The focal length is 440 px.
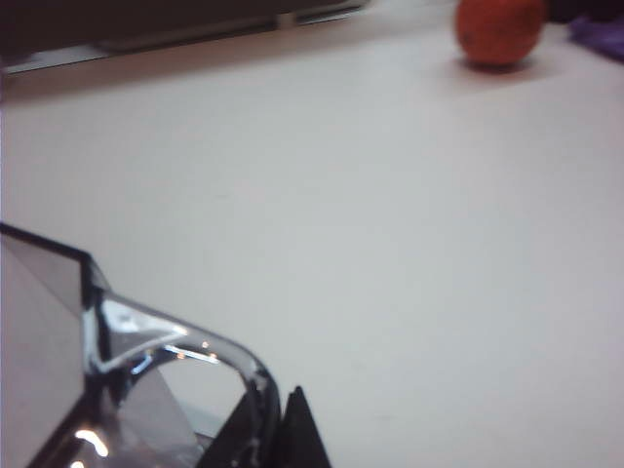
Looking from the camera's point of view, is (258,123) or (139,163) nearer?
(139,163)

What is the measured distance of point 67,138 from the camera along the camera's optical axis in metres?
0.380

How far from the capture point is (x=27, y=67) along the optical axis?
0.527 metres

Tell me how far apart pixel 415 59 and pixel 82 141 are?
323mm

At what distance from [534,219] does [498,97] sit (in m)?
0.162

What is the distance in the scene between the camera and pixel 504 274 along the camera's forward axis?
221mm

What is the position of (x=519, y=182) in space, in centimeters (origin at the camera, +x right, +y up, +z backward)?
(12.6, 3.1, -27.8)

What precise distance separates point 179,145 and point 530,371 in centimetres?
29.1

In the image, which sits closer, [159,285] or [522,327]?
[522,327]

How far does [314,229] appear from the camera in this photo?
0.855ft

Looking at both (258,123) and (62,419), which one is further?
(258,123)

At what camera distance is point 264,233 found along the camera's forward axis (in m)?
0.262

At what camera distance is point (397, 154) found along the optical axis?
317 mm

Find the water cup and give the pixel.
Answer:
(106,380)

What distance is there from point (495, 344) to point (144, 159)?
0.278m

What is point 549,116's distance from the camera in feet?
1.114

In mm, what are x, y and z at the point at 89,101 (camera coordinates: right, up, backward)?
(-226, 129, -441)

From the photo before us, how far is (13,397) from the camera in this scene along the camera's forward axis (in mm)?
172
